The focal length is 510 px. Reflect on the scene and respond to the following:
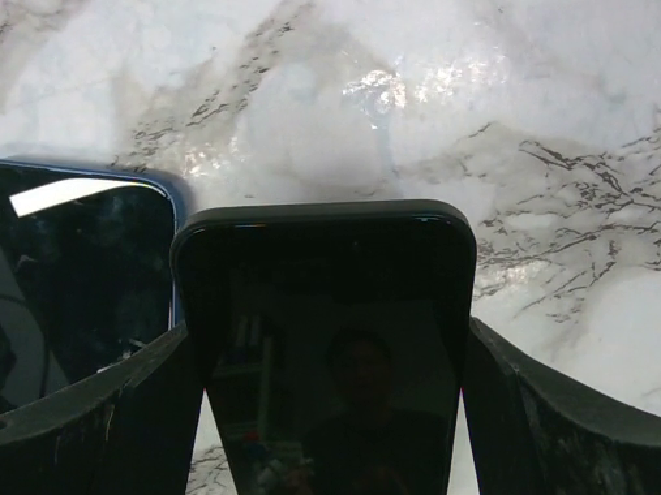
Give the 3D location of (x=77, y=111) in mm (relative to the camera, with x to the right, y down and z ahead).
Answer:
(-85, -46, 177)

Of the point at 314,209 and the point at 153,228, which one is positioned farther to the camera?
the point at 153,228

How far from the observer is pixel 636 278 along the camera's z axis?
18.7 centimetres

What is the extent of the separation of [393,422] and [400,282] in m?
0.047

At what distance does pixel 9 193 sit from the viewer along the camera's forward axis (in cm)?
17.4

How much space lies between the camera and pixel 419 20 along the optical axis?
6.65 inches

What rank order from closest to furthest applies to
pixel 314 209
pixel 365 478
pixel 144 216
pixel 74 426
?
1. pixel 74 426
2. pixel 314 209
3. pixel 365 478
4. pixel 144 216

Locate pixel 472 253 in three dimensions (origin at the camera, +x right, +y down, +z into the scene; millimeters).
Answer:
(34, 1, 120)

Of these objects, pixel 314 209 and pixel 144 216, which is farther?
pixel 144 216

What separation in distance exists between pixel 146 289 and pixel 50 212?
40mm

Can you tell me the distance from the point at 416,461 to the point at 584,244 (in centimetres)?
10.0

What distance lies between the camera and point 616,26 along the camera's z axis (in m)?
0.168

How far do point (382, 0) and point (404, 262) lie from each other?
0.096m

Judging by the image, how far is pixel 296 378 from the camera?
0.449 ft

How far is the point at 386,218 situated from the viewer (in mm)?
116

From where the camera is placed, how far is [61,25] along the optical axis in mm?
171

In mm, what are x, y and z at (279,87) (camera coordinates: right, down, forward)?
(-17, -53, 174)

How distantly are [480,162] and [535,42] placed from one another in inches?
1.69

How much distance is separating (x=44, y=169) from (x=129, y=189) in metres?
0.028

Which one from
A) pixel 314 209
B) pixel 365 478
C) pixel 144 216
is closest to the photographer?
pixel 314 209

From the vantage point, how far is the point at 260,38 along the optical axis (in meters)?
0.171

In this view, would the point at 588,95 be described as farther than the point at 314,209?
Yes

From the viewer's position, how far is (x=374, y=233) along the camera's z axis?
4.63 inches
